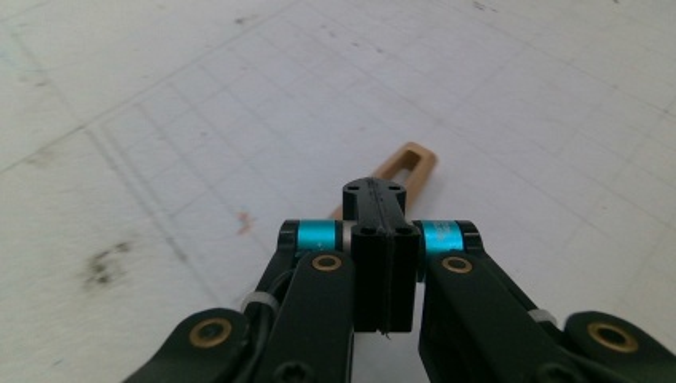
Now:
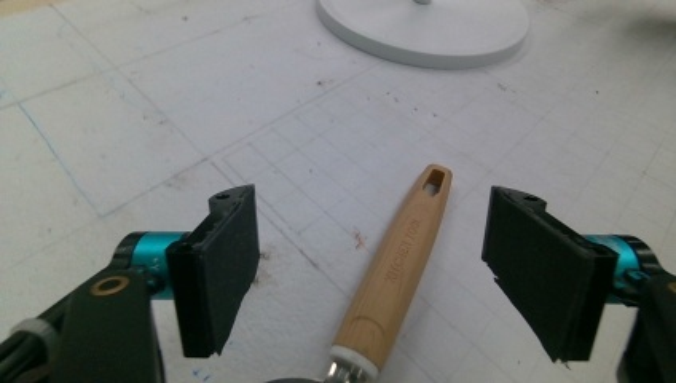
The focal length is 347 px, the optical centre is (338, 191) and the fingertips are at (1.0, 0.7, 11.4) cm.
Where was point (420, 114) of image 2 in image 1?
[359, 50]
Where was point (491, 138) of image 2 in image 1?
[451, 75]
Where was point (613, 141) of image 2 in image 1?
[627, 69]
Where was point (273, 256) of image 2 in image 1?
[134, 246]
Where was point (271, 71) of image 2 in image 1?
[184, 10]
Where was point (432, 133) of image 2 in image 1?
[371, 74]
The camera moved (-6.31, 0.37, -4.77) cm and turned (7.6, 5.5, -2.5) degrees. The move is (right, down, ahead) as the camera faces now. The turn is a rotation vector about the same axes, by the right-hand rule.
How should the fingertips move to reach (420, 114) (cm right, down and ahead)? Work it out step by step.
In image 1: (359, 50)
Lens distortion: small
With the camera's turn undone = (359, 50) rotated by (-7.6, -5.5, 2.5) degrees = (330, 102)
Disparity in x = 330 − 420 = -90 px
Pixels from centre = 330 − 338 = -8 px
Depth = (focal length × move right − pixels from centre × move ahead) / disparity = (347 × (-6.31) − (-8) × (-4.77)) / (-90) = (-2189.57 − 38.16) / (-90) = -2227.73 / (-90) = 24.8 cm
Right of the camera = (x − centre x) × depth / focal length = (420 − 338) × 24.8 / 347 = 5.9 cm
Down from the camera = (y − centre y) × depth / focal length = (114 − 191) × 24.8 / 347 = -5.5 cm
From the fingertips = (right, down, depth) − fingertips = (5.9, -5.5, 24.8) − (1.0, 0.7, 11.4) = (4.9, -6.2, 13.4) cm
Between the fingers? no
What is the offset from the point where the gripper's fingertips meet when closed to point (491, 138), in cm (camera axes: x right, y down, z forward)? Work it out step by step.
In image 1: (451, 75)
Lens distortion: small
With the camera's turn undone = (451, 75) rotated by (-7.6, -5.5, 2.5) degrees = (416, 131)
Disparity in x = 416 − 491 = -75 px
Pixels from centre = 416 − 338 = 78 px
Depth = (focal length × move right − pixels from centre × move ahead) / disparity = (347 × (-6.31) − 78 × (-4.77)) / (-75) = (-2189.57 − (-372.06)) / (-75) = -1817.51 / (-75) = 24.2 cm
Right of the camera = (x − centre x) × depth / focal length = (491 − 338) × 24.2 / 347 = 10.7 cm
Down from the camera = (y − centre y) × depth / focal length = (138 − 191) × 24.2 / 347 = -3.7 cm
From the fingertips = (right, down, depth) − fingertips = (10.7, -3.7, 24.2) − (1.0, 0.7, 11.4) = (9.7, -4.4, 12.8) cm
Between the fingers? no
